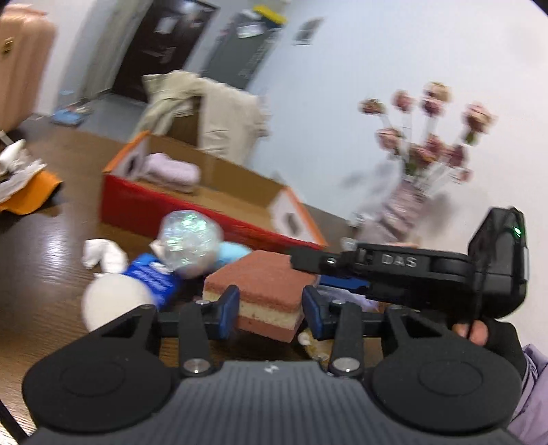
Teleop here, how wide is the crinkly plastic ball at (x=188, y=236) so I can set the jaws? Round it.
Somewhere near 7 cm.
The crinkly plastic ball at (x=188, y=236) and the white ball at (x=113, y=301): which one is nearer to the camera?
The white ball, it seems.
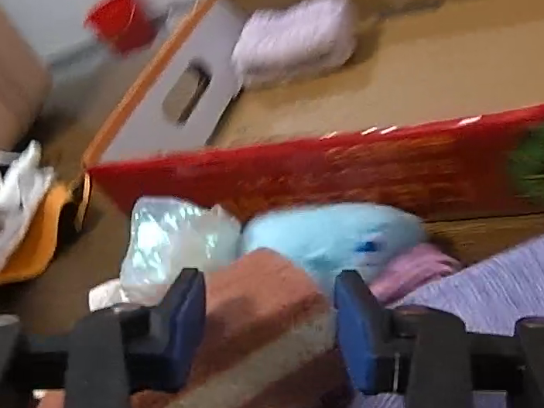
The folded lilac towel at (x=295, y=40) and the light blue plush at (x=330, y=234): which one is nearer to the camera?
The light blue plush, it seems.
